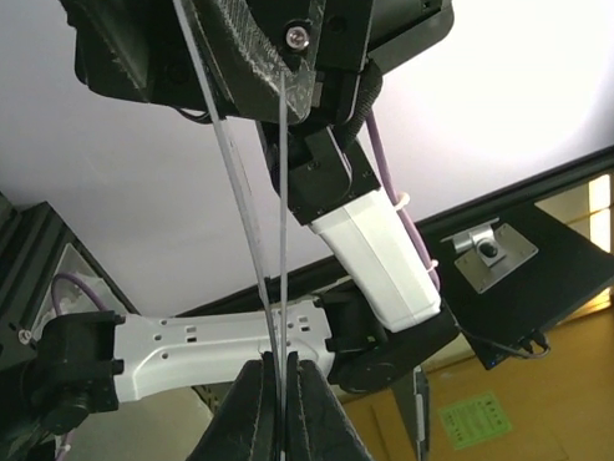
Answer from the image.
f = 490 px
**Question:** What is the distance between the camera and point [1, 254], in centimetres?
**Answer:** 55.0 centimetres.

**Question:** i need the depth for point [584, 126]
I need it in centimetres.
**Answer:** 74.5 centimetres.

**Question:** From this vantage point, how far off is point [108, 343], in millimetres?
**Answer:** 417 millimetres.

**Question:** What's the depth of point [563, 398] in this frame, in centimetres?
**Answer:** 322.3 centimetres.

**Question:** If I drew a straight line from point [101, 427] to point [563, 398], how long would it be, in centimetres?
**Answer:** 332.3 centimetres.

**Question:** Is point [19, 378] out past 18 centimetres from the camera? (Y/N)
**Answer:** Y.

